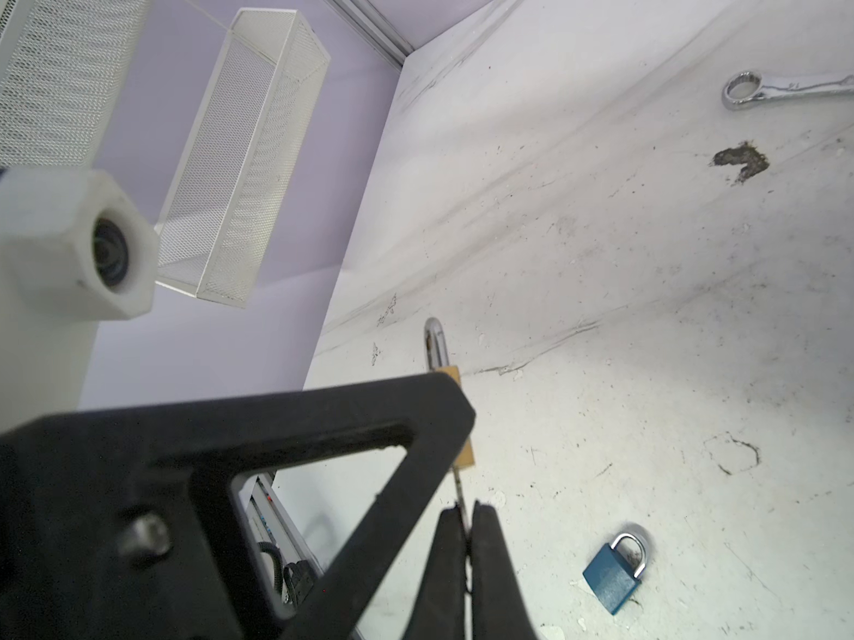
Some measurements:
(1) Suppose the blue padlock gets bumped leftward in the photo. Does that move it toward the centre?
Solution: yes
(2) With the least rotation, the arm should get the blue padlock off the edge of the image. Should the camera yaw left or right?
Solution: left
